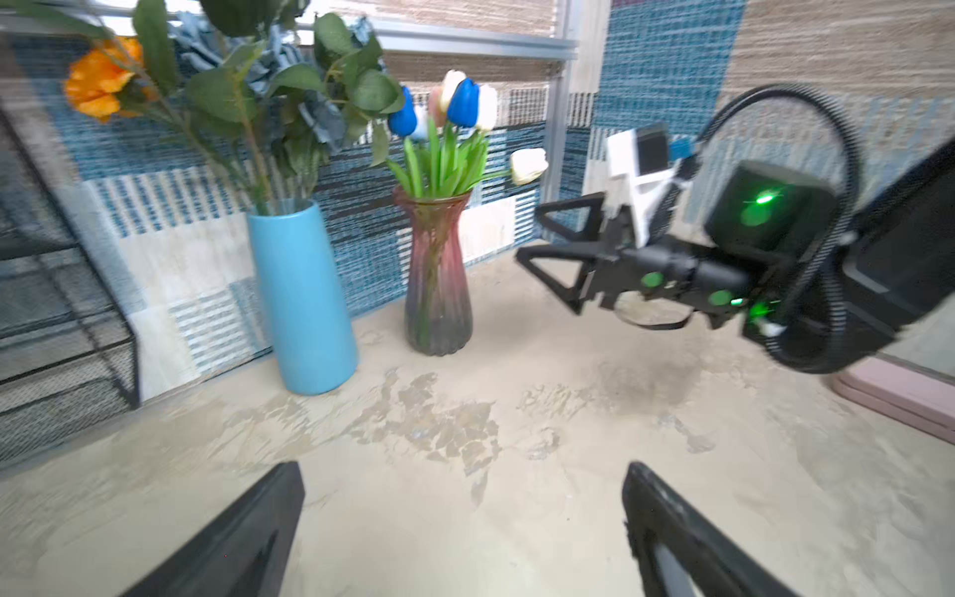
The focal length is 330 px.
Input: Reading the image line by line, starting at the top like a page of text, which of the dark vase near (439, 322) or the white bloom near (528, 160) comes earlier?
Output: the white bloom
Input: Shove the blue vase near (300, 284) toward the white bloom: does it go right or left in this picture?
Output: right
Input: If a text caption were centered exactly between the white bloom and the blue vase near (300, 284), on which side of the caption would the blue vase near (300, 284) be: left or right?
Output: left
